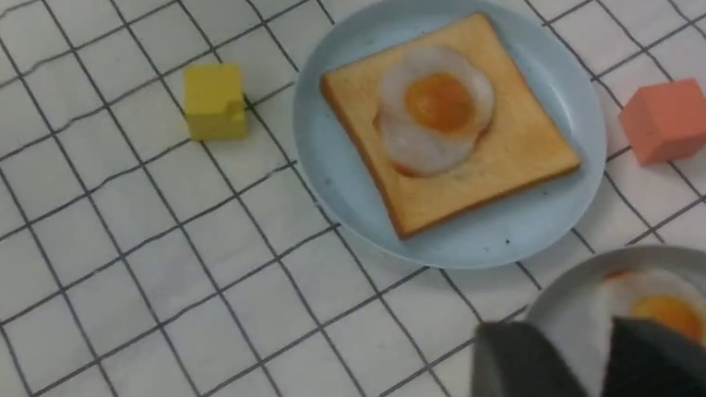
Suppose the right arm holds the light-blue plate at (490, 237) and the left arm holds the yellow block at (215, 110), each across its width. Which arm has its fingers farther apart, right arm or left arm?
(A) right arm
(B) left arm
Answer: A
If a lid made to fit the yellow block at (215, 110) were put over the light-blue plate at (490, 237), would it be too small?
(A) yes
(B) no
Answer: A
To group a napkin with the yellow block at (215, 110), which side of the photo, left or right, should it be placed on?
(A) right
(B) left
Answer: B
